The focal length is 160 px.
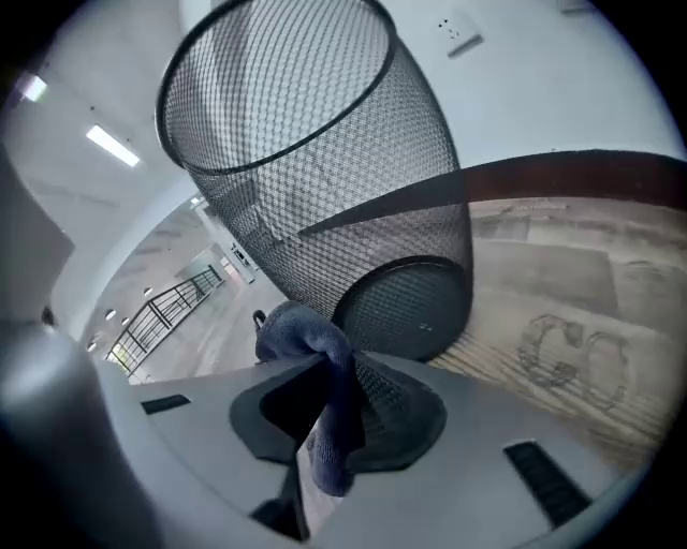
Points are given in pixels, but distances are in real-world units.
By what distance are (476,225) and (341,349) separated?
34.1cm

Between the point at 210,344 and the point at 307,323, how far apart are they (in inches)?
28.21

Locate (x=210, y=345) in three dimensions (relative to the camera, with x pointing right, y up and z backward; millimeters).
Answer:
(-534, -297, -515)

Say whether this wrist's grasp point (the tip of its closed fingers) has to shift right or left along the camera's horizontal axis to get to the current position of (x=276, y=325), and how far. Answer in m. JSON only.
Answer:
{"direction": "left", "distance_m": 0.038}

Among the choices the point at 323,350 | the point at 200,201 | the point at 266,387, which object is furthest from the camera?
the point at 200,201

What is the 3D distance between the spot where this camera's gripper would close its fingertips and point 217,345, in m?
0.632

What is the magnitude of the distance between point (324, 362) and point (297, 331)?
1.04 inches

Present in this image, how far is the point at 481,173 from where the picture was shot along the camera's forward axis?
0.278m

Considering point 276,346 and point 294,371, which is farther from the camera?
point 276,346

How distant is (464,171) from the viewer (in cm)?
31.0

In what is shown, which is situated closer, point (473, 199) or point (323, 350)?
point (323, 350)

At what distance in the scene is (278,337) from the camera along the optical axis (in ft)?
0.334

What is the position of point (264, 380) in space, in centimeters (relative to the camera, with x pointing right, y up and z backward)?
(-3.6, -4.9, -6.1)

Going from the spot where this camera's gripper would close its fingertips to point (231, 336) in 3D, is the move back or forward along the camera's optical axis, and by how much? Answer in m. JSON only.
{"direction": "forward", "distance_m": 0.379}

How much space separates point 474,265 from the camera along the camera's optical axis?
194 millimetres

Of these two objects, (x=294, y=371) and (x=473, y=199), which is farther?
(x=473, y=199)

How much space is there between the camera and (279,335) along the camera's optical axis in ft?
0.334

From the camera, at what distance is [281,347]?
102 millimetres

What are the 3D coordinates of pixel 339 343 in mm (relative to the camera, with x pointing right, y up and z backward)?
(-2, -45, -97)

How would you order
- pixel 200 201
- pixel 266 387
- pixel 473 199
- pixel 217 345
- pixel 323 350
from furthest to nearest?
pixel 200 201 → pixel 217 345 → pixel 473 199 → pixel 323 350 → pixel 266 387

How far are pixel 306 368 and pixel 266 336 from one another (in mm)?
44

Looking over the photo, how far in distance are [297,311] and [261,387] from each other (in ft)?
0.172

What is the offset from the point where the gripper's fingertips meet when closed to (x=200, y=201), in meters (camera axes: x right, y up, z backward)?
(-1.073, 0.594, -0.824)

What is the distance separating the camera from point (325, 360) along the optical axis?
0.302 ft

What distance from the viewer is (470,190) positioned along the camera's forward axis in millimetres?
327

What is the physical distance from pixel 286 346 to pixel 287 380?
3.8 centimetres

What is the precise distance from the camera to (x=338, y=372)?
92 mm
